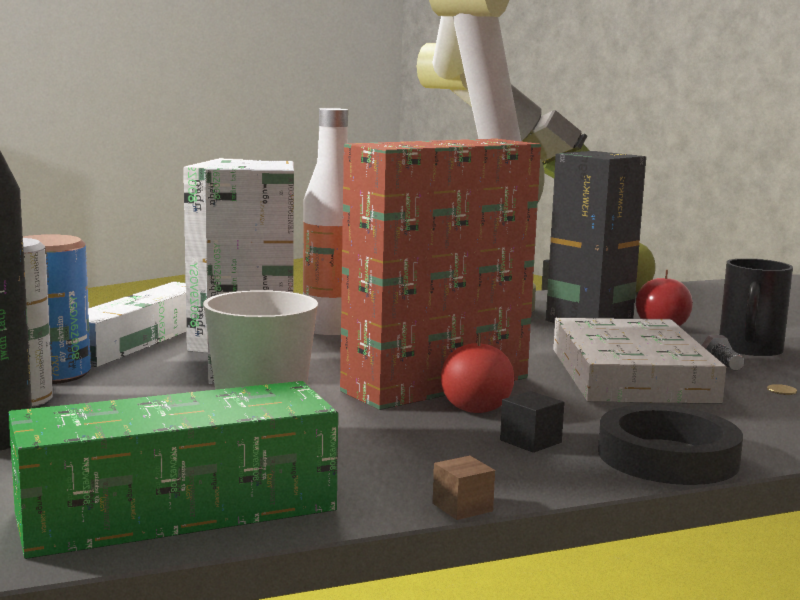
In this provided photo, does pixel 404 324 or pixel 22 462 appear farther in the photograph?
pixel 404 324

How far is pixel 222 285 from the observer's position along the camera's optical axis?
0.914 meters

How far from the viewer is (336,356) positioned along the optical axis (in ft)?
3.375

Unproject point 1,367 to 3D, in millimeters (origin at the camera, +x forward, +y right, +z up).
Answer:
(757, -285, -48)

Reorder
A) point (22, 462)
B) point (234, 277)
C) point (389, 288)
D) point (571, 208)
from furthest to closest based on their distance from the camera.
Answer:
point (571, 208) → point (234, 277) → point (389, 288) → point (22, 462)

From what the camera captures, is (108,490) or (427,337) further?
(427,337)

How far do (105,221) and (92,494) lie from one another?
3642mm

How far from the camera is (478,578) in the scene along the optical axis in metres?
1.912

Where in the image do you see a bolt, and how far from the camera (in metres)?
(723,351), 1.018 metres

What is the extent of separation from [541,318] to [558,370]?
0.667 feet

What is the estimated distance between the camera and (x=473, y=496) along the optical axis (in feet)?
2.223

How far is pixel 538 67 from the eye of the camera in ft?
14.525

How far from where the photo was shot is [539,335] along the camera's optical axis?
112.8 centimetres

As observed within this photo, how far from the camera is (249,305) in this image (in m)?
0.816

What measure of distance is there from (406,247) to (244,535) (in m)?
0.301

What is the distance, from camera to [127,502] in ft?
2.049

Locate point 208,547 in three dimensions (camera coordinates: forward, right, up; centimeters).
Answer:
(62.8, -11.4, -14.7)

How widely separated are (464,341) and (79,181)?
3.364 metres
